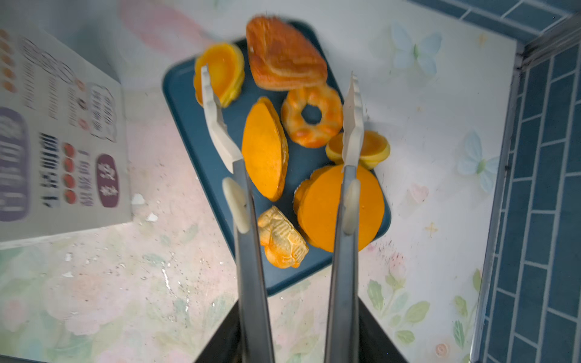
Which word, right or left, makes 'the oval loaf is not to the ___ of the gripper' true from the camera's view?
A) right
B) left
A)
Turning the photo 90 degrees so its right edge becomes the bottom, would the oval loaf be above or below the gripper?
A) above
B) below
A)
